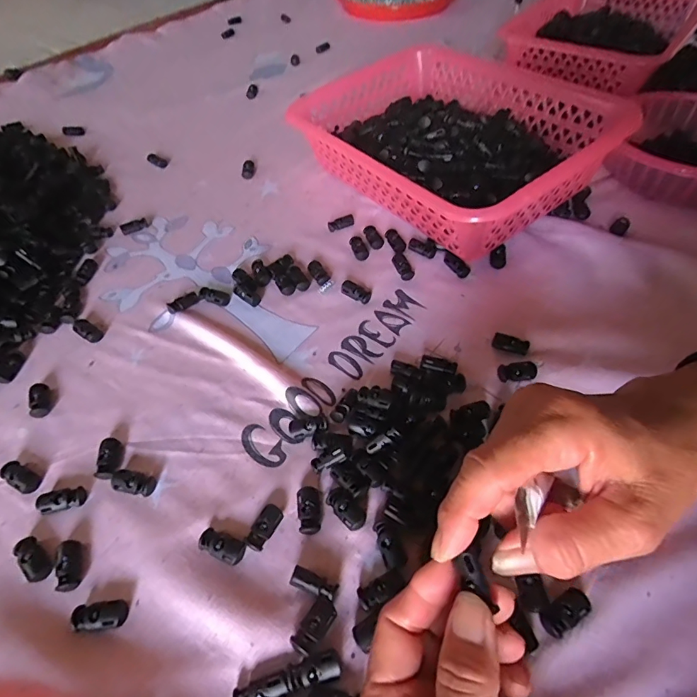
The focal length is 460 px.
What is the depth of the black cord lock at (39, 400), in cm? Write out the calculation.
Edges: (41, 383), (41, 417)
Real size ≈ 2.7 cm
Size in pixels = 417 - 383 = 34 px
Depth = focal length * real size / size in pixels = 460 * 2.7 / 34 = 36.5 cm
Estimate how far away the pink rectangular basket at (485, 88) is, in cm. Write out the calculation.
Edges: (287, 108), (582, 189)
Real size ≈ 32.6 cm
Size in pixels = sqrt((582 - 287)^2 + (189 - 108)^2) = 306 px
Depth = focal length * real size / size in pixels = 460 * 32.6 / 306 = 49.0 cm
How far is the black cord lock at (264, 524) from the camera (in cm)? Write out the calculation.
Edges: (277, 506), (250, 548)
Real size ≈ 3.1 cm
Size in pixels = sqrt((277 - 250)^2 + (548 - 506)^2) = 50 px
Depth = focal length * real size / size in pixels = 460 * 3.1 / 50 = 28.5 cm
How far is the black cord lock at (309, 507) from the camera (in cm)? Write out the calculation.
Edges: (308, 485), (311, 535)
Real size ≈ 3.2 cm
Size in pixels = sqrt((311 - 308)^2 + (535 - 485)^2) = 50 px
Depth = focal length * real size / size in pixels = 460 * 3.2 / 50 = 29.4 cm
